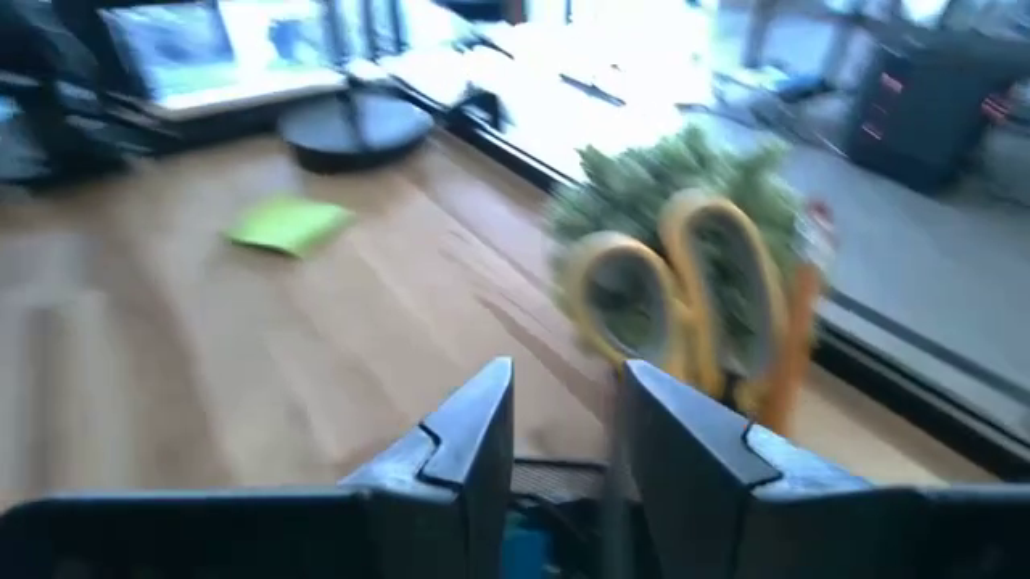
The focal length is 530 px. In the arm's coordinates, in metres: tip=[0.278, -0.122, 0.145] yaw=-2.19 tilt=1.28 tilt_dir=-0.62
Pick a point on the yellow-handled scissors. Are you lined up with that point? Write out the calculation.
Yellow-handled scissors: pixel (613, 259)
Where the gripper would land if it went straight down: below the image
Gap right in the image ≈ 0.021 m
Gap up in the image ≈ 0.081 m
Image right, in the arm's axes = (cos(yaw), sin(yaw)) = (cos(-2.19), sin(-2.19)) = (-0.580, -0.814)
Image up, in the arm's axes = (-sin(yaw), cos(yaw)) = (0.814, -0.580)
Move = gap right × image right + gap up × image up = 0.021 × (-0.580, -0.814) + 0.081 × (0.814, -0.580) = (0.054, -0.064) m
New position = tip + move = (0.278, -0.122) + (0.054, -0.064) = (0.332, -0.186) m
Distance to move = √(0.054² + (-0.064)²) = 0.084 m
Lined up (within 0.02 m)? 0.084 ≥ 0.02, so no
